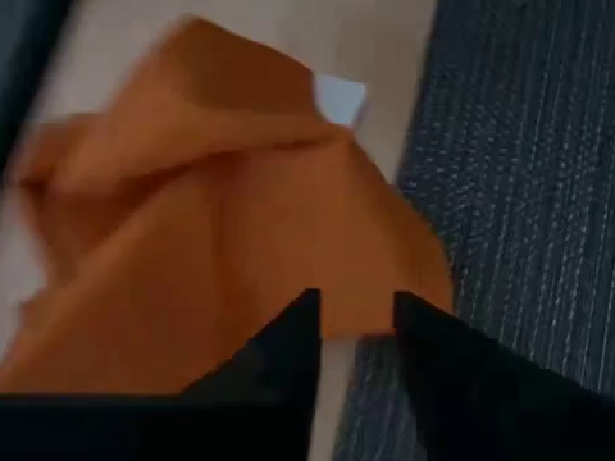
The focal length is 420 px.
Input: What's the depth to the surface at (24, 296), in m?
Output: approx. 0.289 meters
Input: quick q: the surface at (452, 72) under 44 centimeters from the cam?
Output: yes
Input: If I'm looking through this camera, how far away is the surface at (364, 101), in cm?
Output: approx. 24.7 centimeters
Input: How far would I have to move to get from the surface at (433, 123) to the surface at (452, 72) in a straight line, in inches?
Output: approx. 1.3 inches
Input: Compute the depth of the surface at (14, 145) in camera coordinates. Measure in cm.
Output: approx. 32.9 centimeters
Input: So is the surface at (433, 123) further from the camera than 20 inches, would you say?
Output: no
